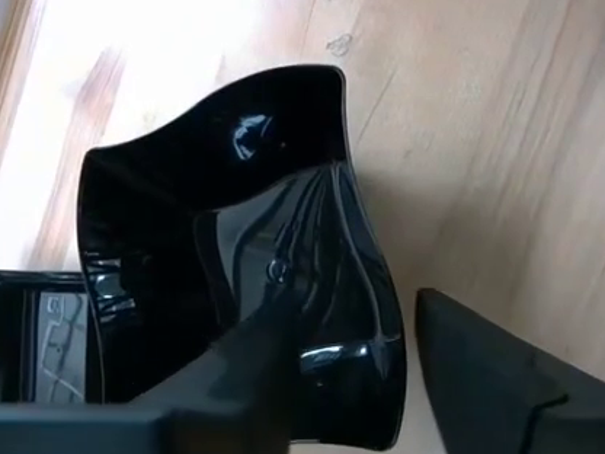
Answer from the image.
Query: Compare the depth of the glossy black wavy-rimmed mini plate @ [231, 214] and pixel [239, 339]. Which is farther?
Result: My answer is the glossy black wavy-rimmed mini plate @ [231, 214].
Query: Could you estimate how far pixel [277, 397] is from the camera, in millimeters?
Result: Maybe 76 millimeters.
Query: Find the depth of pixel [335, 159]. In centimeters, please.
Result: 12.7 centimeters.
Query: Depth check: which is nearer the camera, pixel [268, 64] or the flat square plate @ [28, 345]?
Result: Pixel [268, 64] is closest.
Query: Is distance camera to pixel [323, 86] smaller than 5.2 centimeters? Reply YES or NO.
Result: NO.
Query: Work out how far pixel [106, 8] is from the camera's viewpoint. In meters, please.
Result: I'd say 0.203 meters.
